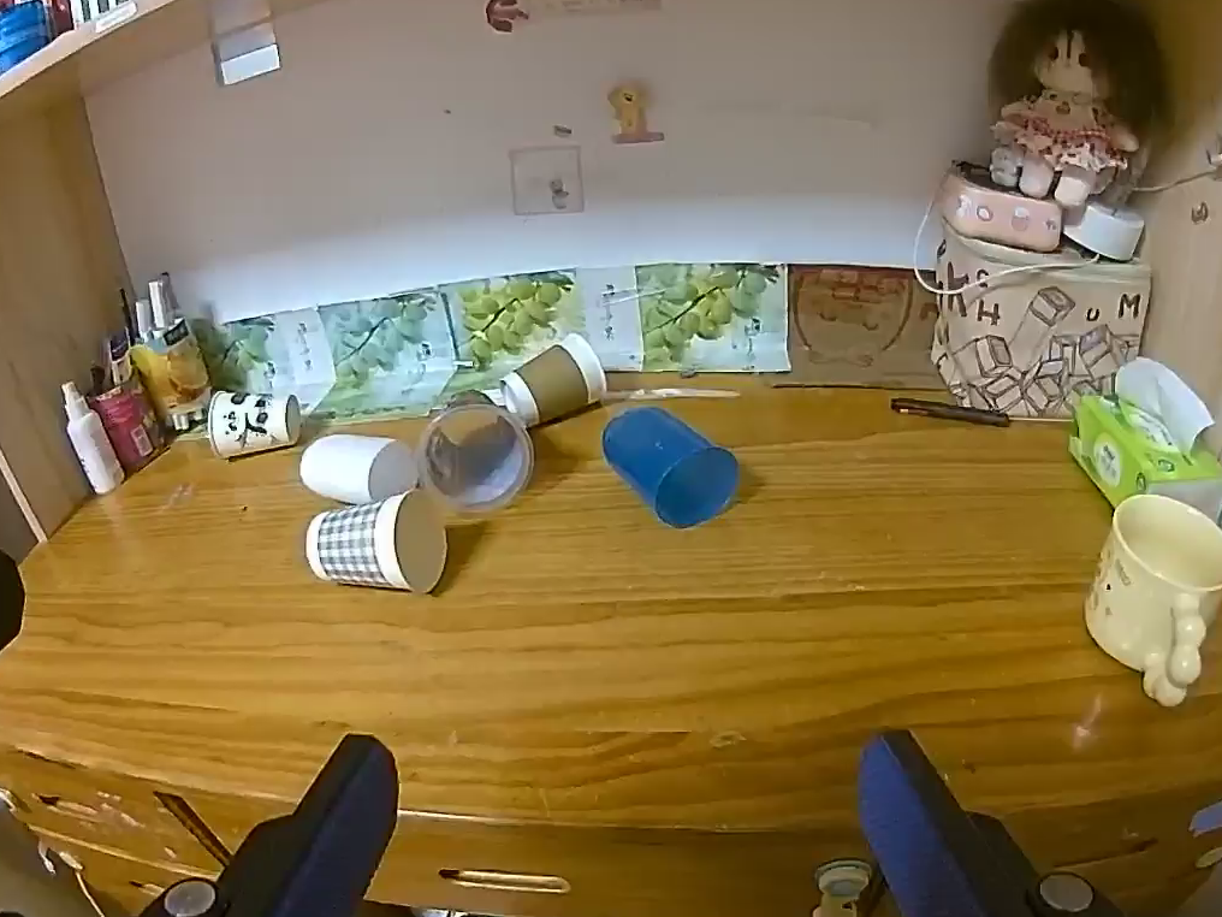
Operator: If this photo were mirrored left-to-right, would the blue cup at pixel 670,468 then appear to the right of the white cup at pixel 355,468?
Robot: No
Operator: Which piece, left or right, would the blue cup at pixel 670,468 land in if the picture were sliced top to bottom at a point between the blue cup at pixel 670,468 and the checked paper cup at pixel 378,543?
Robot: Right
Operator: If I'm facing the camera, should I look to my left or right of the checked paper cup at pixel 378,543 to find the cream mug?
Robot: Left
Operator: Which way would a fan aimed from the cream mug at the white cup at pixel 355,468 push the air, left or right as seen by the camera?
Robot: Left
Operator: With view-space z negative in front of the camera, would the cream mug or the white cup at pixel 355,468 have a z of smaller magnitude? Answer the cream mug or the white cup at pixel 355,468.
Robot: The cream mug
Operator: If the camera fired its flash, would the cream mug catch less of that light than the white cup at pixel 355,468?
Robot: No
